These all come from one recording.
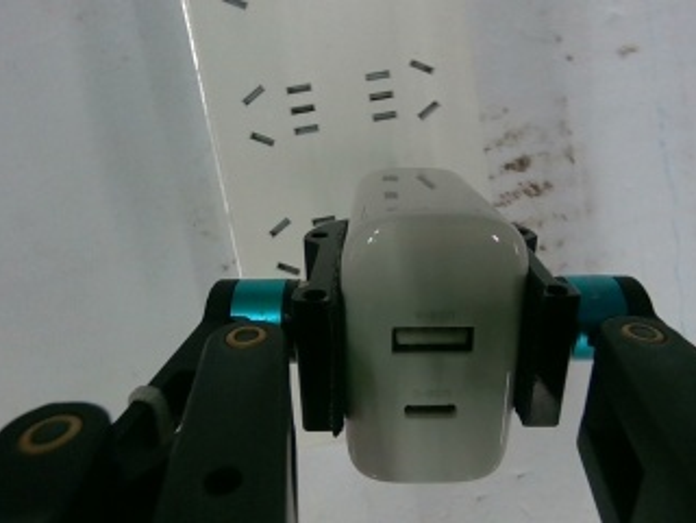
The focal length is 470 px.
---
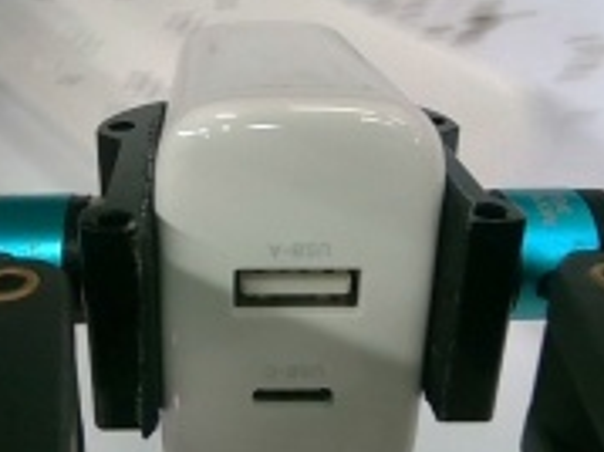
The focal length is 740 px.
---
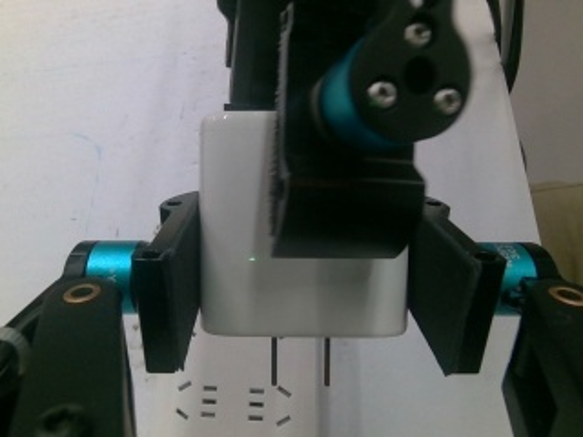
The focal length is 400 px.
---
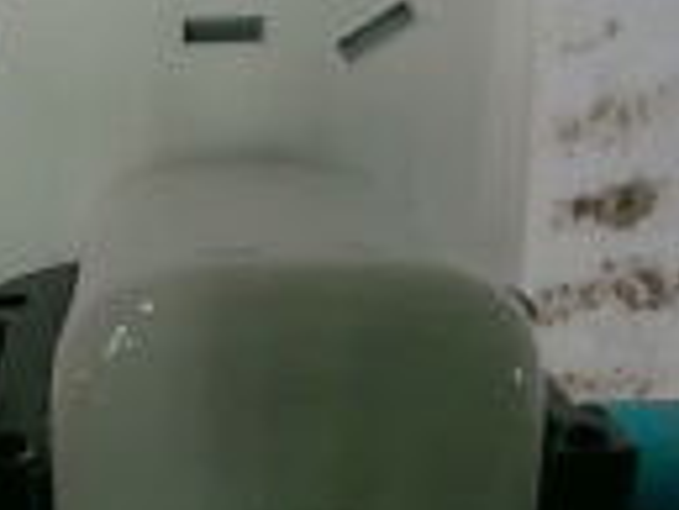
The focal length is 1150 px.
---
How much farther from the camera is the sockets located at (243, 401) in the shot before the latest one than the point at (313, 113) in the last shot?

9.1 cm.

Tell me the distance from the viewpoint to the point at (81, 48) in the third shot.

34.5 cm.

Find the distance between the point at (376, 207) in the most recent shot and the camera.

8.5 cm.

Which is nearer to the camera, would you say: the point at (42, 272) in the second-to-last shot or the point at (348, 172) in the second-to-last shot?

The point at (348, 172) in the second-to-last shot.

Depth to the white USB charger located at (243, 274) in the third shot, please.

9.2 cm.

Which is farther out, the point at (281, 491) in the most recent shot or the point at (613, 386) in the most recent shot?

The point at (613, 386) in the most recent shot.

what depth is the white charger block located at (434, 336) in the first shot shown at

8.5 cm.

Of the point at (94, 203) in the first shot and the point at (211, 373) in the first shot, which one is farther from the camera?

The point at (94, 203) in the first shot.

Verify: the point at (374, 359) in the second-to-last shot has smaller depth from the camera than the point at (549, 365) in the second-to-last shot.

Nope.

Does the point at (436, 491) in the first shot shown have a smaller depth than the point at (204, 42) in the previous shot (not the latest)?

Yep.

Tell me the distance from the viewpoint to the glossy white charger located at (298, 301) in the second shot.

8.8 cm.

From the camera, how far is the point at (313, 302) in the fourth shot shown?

7.2 cm.

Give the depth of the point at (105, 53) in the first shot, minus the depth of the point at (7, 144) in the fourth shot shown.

6.8 cm.

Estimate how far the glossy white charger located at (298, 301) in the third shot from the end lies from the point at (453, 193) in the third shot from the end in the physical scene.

2.2 cm.

